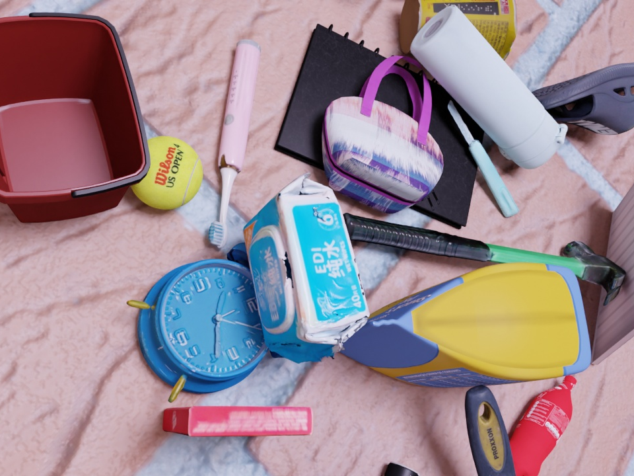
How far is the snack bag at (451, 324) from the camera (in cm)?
55.3
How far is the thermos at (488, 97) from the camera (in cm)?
67.7
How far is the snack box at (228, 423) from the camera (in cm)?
47.5
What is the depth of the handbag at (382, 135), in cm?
64.0
